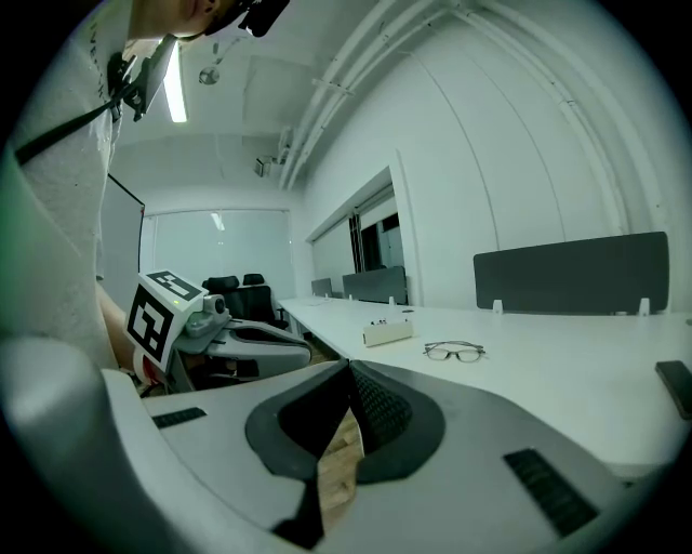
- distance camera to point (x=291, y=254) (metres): 2.86
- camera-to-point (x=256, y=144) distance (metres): 2.47
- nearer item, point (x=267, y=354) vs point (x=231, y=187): point (x=267, y=354)
